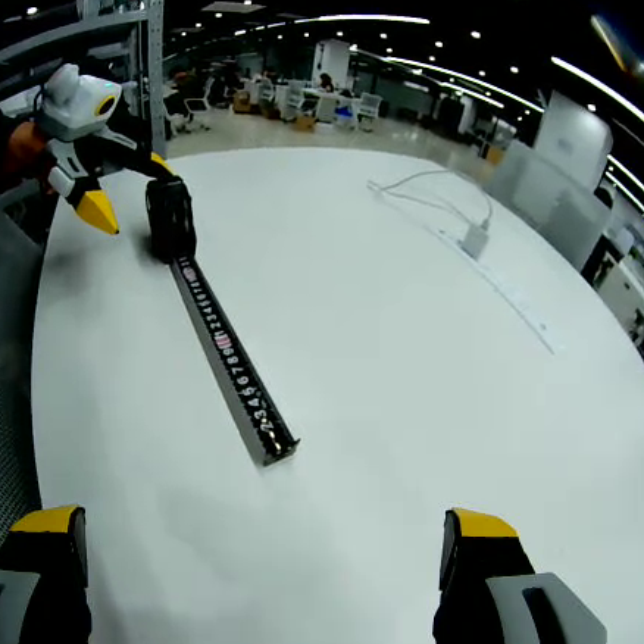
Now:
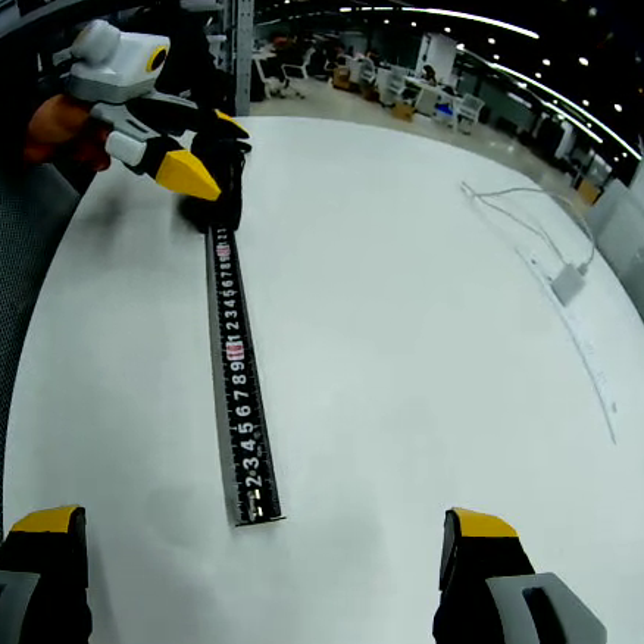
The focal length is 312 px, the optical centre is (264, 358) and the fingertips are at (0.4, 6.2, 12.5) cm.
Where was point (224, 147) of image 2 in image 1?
[172, 188]
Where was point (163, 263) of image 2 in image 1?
[140, 290]
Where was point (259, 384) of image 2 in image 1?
[250, 361]
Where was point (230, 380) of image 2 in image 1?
[227, 363]
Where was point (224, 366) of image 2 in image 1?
[219, 355]
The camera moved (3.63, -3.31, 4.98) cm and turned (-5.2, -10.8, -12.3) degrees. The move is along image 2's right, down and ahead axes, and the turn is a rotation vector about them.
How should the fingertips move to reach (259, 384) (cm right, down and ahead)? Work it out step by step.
In image 1: (250, 361)
Lens distortion: small
With the camera's turn undone = (250, 361) rotated by (5.2, 10.8, 12.3) degrees = (312, 336)
Disparity in x = 312 − 259 = 53 px
Pixels from centre = 312 − 264 = 48 px
Depth = (focal length × move right − pixels from centre × move ahead) / disparity = (312 × 3.63 − 48 × 4.98) / 53 = (1132.56 − 239.04) / 53 = 893.52 / 53 = 16.9 cm
Right of the camera = (x − centre x) × depth / focal length = (259 − 264) × 16.9 / 312 = -0.3 cm
Down from the camera = (y − centre y) × depth / focal length = (384 − 358) × 16.9 / 312 = 1.4 cm
Offset = (right, down, depth) − fingertips = (-0.3, 1.4, 16.9) − (0.4, 6.2, 12.5) = (-0.7, -4.8, 4.4) cm
Between the fingers? no
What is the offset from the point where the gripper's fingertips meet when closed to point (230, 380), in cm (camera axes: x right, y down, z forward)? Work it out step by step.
In image 1: (227, 363)
Lens distortion: small
With the camera's turn undone = (227, 363) rotated by (5.2, 10.8, 12.3) degrees = (288, 333)
Disparity in x = 288 − 230 = 58 px
Pixels from centre = 288 − 264 = 24 px
Depth = (focal length × move right − pixels from centre × move ahead) / disparity = (312 × 3.63 − 24 × 4.98) / 58 = (1132.56 − 119.52) / 58 = 1013.04 / 58 = 17.5 cm
Right of the camera = (x − centre x) × depth / focal length = (230 − 264) × 17.5 / 312 = -1.9 cm
Down from the camera = (y − centre y) × depth / focal length = (380 − 358) × 17.5 / 312 = 1.2 cm
Offset = (right, down, depth) − fingertips = (-1.9, 1.2, 17.5) − (0.4, 6.2, 12.5) = (-2.3, -5.0, 5.0) cm
Between the fingers? no
